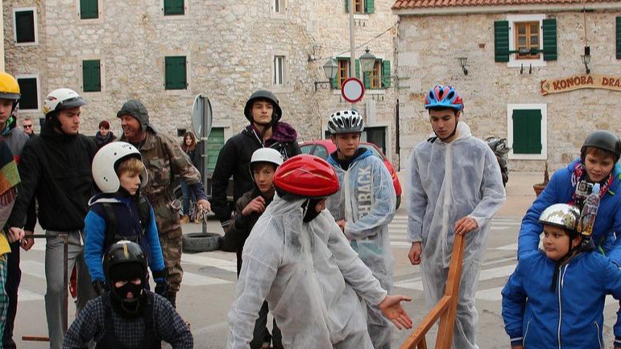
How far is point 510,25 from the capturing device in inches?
1283

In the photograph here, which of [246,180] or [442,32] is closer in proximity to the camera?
[246,180]

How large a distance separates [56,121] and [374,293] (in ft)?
9.34

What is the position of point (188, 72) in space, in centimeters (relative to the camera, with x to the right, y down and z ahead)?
(-469, -394, 3988)

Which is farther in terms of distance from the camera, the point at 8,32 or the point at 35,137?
the point at 8,32

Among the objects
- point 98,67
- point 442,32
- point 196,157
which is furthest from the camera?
point 98,67

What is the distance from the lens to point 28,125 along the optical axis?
15.3 meters

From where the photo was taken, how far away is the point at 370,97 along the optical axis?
39.3 metres

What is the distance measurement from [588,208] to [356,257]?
4.49 feet

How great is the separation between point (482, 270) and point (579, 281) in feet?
24.7

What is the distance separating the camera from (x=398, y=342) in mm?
8298

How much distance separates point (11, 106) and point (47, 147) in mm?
369

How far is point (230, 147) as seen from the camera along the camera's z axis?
7609 mm

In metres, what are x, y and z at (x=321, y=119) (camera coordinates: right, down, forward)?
(0.49, -2.30, 42.54)

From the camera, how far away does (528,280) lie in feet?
17.9

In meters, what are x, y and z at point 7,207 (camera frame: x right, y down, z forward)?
(-1.95, 0.21, 6.68)

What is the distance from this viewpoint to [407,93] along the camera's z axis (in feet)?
111

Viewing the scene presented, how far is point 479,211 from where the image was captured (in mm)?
6504

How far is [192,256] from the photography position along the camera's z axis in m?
14.7

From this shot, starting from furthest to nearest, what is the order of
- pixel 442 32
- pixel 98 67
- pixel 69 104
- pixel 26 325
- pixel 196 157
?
pixel 98 67 → pixel 442 32 → pixel 196 157 → pixel 26 325 → pixel 69 104

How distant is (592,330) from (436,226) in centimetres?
166

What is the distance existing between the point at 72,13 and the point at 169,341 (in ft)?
122

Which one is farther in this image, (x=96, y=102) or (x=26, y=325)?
(x=96, y=102)
